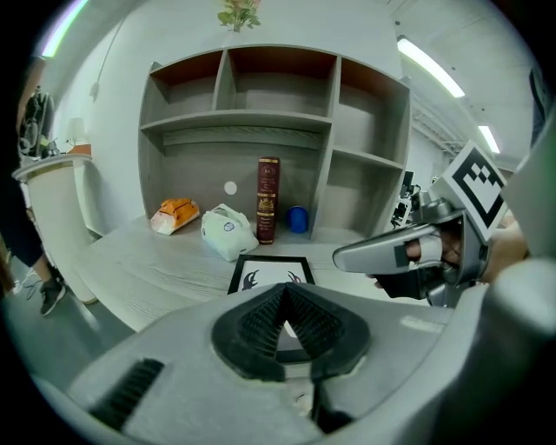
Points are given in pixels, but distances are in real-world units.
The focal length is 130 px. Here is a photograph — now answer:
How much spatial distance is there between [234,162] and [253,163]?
7.0cm

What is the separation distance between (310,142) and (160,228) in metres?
0.546

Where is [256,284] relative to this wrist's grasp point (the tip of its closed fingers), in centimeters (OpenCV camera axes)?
(-5.1, 5.8, 10.6)

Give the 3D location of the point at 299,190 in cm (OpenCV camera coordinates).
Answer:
(6.5, -11.1, 46.2)

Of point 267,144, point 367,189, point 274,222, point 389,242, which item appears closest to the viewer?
point 389,242

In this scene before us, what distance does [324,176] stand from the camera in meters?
0.318

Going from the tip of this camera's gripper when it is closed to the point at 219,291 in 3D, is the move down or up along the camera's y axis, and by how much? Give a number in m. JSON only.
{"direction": "down", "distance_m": 0.067}

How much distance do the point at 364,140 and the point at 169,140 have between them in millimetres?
732

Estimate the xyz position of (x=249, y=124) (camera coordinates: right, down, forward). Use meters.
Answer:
(-0.098, -0.302, 0.349)

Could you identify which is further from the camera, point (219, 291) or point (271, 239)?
point (271, 239)

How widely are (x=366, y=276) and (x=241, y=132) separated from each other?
0.549 m

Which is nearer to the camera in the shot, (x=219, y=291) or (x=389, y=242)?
(x=389, y=242)

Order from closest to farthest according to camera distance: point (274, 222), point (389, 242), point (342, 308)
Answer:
point (342, 308), point (389, 242), point (274, 222)

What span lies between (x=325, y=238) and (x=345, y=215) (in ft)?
0.507

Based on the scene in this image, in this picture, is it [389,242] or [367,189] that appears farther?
[367,189]

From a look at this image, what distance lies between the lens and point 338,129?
14.53 inches

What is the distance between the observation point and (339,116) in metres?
0.352

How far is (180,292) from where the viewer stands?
0.175 metres

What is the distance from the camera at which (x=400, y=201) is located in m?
1.733

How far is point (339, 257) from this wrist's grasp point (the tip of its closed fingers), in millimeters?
56

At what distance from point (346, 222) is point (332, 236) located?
12.2cm

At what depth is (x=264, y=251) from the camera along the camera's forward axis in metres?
0.322

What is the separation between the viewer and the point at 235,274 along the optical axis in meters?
0.229

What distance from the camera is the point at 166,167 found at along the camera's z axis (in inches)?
16.55

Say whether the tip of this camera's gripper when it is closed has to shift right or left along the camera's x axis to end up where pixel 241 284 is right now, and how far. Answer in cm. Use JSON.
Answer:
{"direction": "left", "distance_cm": 7.7}

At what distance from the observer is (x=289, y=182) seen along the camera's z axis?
17.78 inches

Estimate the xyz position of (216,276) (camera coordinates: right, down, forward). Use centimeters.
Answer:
(-12.4, 10.6, 22.6)
